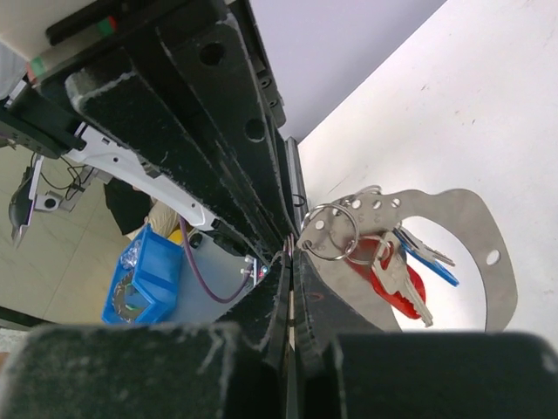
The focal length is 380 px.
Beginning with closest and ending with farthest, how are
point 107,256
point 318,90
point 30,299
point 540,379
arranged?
point 540,379, point 318,90, point 30,299, point 107,256

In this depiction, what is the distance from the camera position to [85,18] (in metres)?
0.110

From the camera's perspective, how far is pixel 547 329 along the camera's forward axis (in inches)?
10.85

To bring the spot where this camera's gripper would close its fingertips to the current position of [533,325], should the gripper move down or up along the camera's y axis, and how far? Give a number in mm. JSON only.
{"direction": "down", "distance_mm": 72}

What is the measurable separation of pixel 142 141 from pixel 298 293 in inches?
2.85

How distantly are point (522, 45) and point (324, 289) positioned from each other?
49.2 centimetres

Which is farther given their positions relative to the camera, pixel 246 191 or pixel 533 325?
pixel 533 325

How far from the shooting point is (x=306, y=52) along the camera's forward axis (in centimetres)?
70.9

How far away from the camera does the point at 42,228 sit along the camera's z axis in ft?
8.702

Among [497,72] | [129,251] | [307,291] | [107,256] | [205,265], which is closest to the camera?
[307,291]

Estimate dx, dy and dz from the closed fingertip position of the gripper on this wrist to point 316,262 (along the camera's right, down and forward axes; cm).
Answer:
(1.0, 0.3, 0.5)

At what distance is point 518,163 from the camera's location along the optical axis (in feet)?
1.200

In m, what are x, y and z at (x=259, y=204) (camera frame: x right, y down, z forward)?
(-0.008, -0.002, 0.154)

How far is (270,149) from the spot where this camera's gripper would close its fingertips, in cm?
4.3

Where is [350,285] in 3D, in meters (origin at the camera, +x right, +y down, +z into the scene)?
(0.030, 0.032, 0.158)

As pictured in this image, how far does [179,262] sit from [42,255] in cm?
211.4

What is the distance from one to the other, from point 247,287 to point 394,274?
1.626 feet

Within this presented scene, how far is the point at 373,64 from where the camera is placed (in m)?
0.725

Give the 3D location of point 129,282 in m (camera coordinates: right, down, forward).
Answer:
(-0.365, 0.179, 0.935)

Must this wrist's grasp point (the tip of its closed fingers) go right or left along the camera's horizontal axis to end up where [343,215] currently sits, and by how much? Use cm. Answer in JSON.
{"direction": "right", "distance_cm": 2.1}

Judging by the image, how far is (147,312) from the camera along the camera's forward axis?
33.29 inches

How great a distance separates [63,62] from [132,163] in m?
0.394

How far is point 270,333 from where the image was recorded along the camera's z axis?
0.072 metres

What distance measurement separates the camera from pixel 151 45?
0.112 m

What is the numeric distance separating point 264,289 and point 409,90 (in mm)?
557

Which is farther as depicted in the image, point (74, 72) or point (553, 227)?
point (553, 227)
